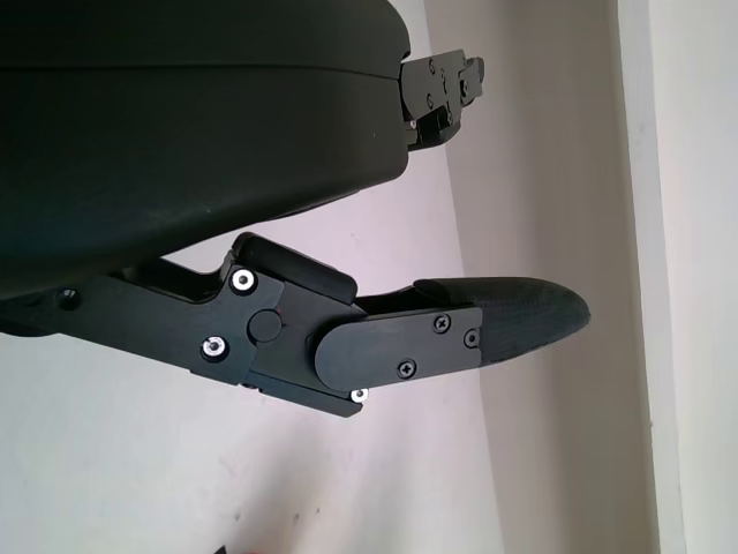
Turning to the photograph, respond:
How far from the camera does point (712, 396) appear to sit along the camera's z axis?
50.1 cm

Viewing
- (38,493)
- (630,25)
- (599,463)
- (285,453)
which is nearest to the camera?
(38,493)

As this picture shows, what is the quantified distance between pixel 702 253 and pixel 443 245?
0.881ft

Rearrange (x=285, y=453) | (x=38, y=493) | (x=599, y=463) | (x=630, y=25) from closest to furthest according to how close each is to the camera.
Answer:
(x=38, y=493) < (x=285, y=453) < (x=630, y=25) < (x=599, y=463)

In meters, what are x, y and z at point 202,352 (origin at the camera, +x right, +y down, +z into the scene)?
(-0.029, 0.014, 0.079)

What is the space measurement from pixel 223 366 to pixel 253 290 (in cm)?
1.5

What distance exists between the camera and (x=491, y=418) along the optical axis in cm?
62.6

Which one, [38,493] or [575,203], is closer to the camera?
[38,493]

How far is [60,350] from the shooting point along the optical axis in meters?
0.159

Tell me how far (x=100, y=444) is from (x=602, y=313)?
52.1cm

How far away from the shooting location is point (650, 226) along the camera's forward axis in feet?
1.512

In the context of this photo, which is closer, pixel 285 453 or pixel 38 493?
pixel 38 493

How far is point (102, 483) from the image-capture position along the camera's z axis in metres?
0.169

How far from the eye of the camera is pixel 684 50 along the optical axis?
43.3cm

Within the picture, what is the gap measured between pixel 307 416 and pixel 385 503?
0.135 m

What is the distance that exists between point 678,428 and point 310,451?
461 millimetres

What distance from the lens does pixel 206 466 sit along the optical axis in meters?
0.214

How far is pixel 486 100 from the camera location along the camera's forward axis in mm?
512

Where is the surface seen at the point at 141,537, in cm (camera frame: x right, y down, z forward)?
(-9.2, 10.7, 18.2)

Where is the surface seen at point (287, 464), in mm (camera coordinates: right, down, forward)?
(-48, 113, 267)

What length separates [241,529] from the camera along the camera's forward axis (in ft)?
0.756

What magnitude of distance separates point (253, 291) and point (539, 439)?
62.5 centimetres
